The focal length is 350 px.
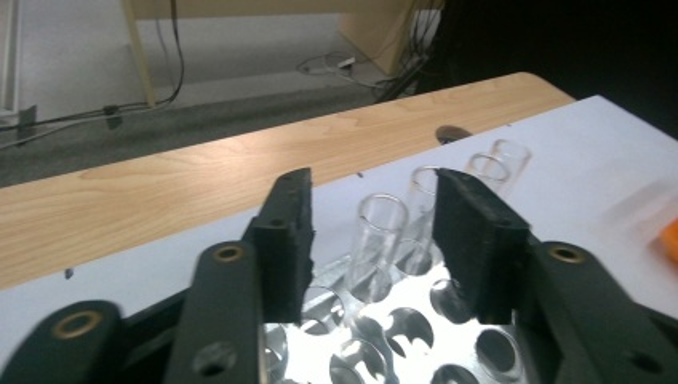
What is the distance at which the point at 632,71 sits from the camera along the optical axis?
924mm

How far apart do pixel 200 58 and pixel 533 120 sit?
1686mm

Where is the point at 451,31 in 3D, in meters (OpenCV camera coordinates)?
(0.418, -0.593, 1.274)

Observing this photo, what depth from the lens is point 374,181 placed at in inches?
11.04

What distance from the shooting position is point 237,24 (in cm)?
202.3

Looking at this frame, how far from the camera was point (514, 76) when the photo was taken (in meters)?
0.515

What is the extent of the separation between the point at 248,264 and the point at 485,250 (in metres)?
0.052

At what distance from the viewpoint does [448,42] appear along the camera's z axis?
1304 millimetres

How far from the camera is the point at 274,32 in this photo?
2016 millimetres

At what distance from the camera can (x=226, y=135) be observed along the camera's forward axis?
52.57 inches

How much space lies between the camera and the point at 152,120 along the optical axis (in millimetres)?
1328

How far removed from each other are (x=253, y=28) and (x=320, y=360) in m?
2.174

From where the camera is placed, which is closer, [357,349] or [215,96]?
[357,349]

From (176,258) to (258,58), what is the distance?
5.775 feet

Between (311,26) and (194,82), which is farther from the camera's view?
(311,26)

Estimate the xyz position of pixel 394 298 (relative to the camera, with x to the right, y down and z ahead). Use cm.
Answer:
(3.2, 6.2, 20.2)

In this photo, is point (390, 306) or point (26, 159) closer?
point (390, 306)

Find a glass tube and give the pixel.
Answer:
(378, 240)
